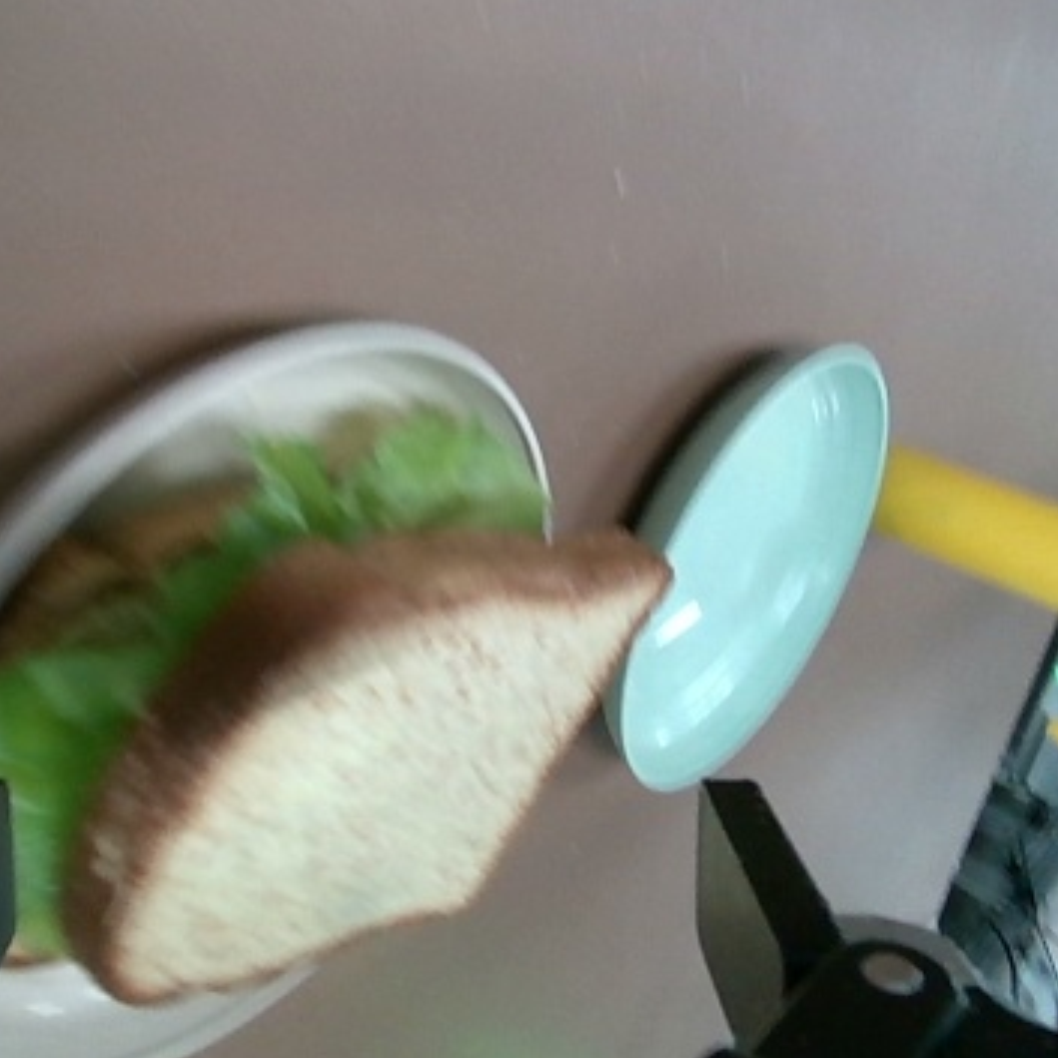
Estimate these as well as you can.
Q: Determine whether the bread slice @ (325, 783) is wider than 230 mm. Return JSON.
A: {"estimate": false}
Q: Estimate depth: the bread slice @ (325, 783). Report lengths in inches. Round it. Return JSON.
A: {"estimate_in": 9}
